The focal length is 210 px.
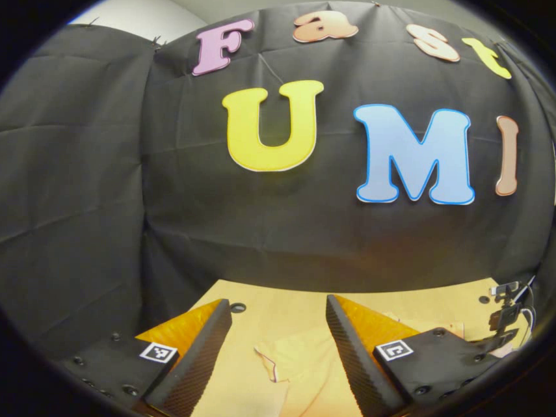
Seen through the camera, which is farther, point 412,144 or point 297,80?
point 297,80

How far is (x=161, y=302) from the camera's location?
3.005 ft

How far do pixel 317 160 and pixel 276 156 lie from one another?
0.460 ft

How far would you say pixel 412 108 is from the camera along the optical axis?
51.7cm

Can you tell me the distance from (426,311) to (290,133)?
0.83 m

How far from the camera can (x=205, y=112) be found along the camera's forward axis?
0.79 m

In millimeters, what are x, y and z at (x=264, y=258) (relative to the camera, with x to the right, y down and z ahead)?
(-46, 202, 717)

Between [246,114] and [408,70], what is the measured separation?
67.4 centimetres

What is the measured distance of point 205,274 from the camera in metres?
0.81

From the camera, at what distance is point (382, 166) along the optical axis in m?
0.56

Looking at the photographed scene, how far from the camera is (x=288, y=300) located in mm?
654

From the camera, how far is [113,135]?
2.469 feet

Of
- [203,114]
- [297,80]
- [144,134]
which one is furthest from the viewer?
[144,134]

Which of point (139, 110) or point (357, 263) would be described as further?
point (139, 110)

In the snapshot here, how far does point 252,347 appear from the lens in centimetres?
43.0

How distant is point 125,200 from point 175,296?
1.986ft

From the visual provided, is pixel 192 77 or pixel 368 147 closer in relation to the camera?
pixel 368 147

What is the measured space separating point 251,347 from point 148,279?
760 millimetres

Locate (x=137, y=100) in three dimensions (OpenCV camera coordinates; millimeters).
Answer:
(-855, -739, 884)

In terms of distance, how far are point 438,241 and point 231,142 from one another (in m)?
0.85

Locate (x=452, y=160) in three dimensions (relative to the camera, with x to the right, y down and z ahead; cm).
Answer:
(56.2, -17.2, 47.7)

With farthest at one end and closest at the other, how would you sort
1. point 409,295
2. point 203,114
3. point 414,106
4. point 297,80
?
point 203,114
point 297,80
point 409,295
point 414,106

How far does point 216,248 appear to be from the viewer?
77.2 centimetres
